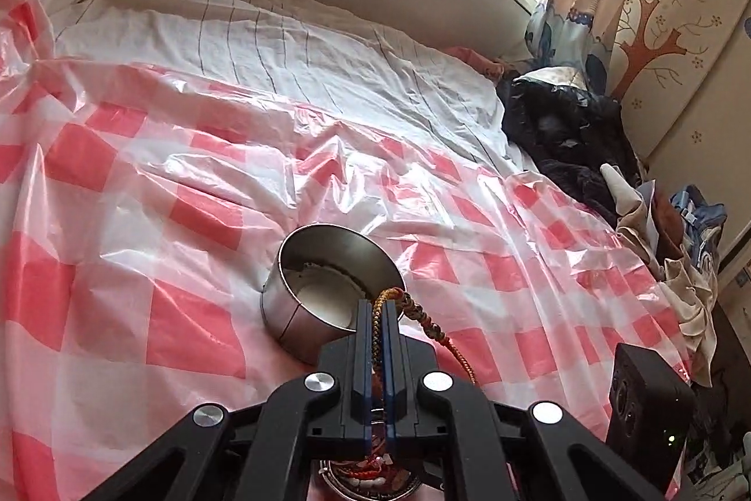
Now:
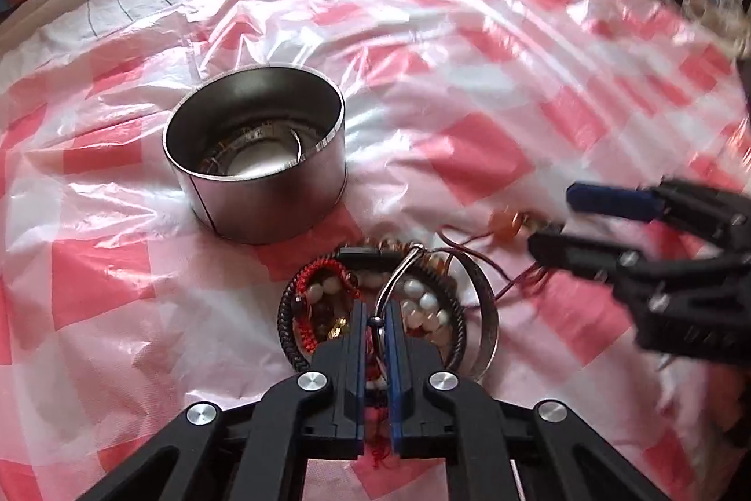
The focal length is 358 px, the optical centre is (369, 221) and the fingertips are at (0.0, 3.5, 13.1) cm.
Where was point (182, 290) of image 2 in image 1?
[261, 381]
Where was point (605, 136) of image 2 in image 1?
[552, 373]
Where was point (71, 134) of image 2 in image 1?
[176, 177]
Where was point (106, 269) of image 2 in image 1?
[206, 336]
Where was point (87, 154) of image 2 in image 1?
[194, 215]
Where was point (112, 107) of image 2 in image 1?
[217, 177]
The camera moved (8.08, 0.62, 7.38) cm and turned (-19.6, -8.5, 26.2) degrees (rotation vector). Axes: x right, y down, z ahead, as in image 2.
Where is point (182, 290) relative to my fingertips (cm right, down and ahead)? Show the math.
Same point in image 1: (261, 381)
Lens distortion: too large to triangulate
Depth by eye ≈ 14.2 cm
Right of the camera ≈ -8.4 cm
Down from the camera ≈ 3.1 cm
Offset = (right, down, depth) - fingertips = (-8.4, 3.1, 14.2) - (0.0, 3.5, 13.1) = (-8.4, -0.4, 1.1) cm
Would closing now pinch that exact spot? no
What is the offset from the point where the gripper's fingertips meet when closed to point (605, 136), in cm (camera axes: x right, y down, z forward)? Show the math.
Same point in image 1: (552, 373)
Lens distortion: too large to triangulate
Depth by eye ≈ 21.4 cm
Right of the camera ≈ 17.2 cm
Down from the camera ≈ -6.2 cm
Offset = (right, down, depth) - fingertips = (17.2, -6.2, 21.4) - (0.0, 3.5, 13.1) = (17.2, -9.7, 8.3) cm
Would closing now pinch that exact spot? no
